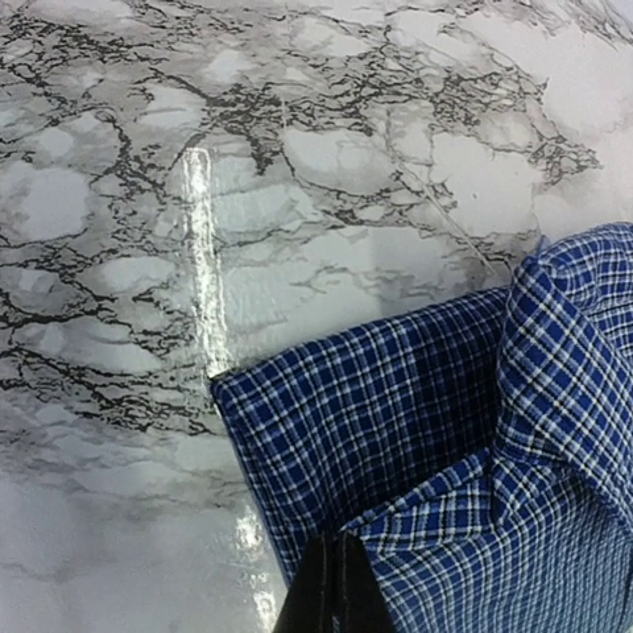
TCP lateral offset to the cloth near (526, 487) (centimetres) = 6 right
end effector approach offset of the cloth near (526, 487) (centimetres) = 3
